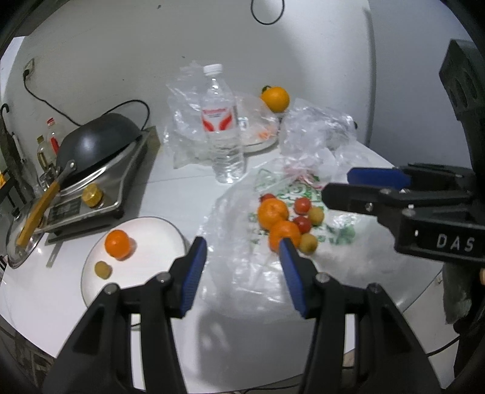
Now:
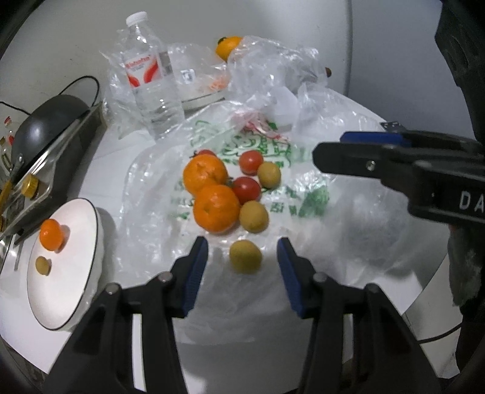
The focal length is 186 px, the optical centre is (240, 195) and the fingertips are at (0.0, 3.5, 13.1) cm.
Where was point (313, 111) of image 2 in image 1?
[345, 167]
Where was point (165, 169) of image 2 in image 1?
[239, 205]
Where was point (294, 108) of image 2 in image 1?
[333, 166]
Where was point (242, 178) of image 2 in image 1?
[299, 217]
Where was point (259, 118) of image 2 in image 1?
[307, 172]
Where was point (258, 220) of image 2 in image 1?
[310, 246]
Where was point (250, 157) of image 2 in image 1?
[303, 202]
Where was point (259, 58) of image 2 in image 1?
[308, 122]
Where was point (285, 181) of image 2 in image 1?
[325, 220]
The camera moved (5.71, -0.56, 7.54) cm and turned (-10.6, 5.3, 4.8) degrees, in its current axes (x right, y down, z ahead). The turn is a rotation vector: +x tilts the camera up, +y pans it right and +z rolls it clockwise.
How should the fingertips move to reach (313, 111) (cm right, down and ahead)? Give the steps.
Same point in image 1: (345, 167)
Lens distortion: too large to triangulate
Depth ~ 23.0 cm
Right of the camera ~ 10.3 cm
Down from the camera ~ -11.9 cm
From the fingertips = (right, down, depth) - fingertips = (10.3, -11.9, 23.0) - (0.0, 3.5, 13.1) = (10.3, -15.4, 9.9) cm
Would closing now pinch that exact spot? no
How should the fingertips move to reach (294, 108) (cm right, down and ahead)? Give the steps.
Same point in image 1: (333, 166)
Lens distortion: too large to triangulate
Depth ~ 21.6 cm
Right of the camera ~ 6.9 cm
Down from the camera ~ -11.4 cm
From the fingertips = (right, down, depth) - fingertips = (6.9, -11.4, 21.6) - (0.0, 3.5, 13.1) = (6.9, -14.9, 8.5) cm
Would closing now pinch that exact spot? no
